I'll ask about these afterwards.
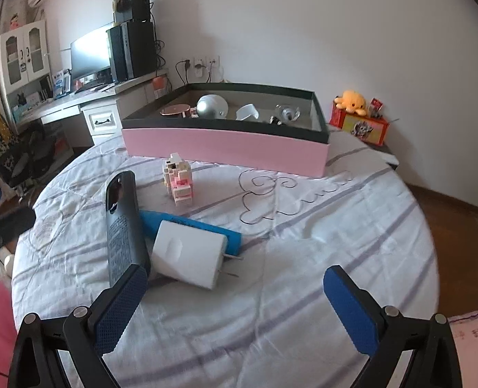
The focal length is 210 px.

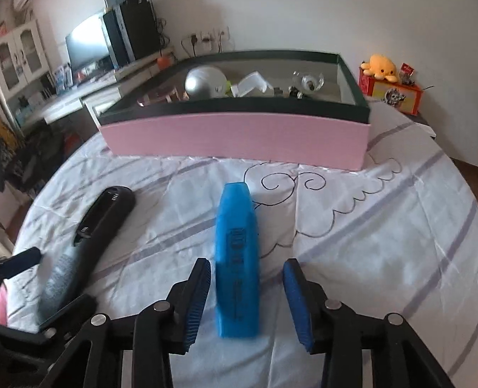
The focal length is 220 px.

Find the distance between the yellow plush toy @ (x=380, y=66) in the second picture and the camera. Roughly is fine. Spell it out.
seven hundred forty-one millimetres

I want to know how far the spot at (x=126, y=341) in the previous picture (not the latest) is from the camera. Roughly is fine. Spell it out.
one hundred one millimetres

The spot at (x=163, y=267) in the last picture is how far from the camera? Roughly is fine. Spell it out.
one hundred thirty-one millimetres

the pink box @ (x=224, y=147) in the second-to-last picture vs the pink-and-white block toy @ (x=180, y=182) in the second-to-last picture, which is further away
the pink box

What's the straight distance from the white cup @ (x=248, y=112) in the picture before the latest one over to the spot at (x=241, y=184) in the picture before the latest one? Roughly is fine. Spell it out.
one hundred ten millimetres

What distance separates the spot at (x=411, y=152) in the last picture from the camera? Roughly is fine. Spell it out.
one hundred seventy-two millimetres

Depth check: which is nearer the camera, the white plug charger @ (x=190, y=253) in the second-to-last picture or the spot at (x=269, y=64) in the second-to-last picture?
the white plug charger @ (x=190, y=253) in the second-to-last picture

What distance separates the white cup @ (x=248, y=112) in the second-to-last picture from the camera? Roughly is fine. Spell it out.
two hundred seventy-three millimetres

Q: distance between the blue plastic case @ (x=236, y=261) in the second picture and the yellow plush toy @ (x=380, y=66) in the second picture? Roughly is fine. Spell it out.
one thousand one hundred twenty-five millimetres

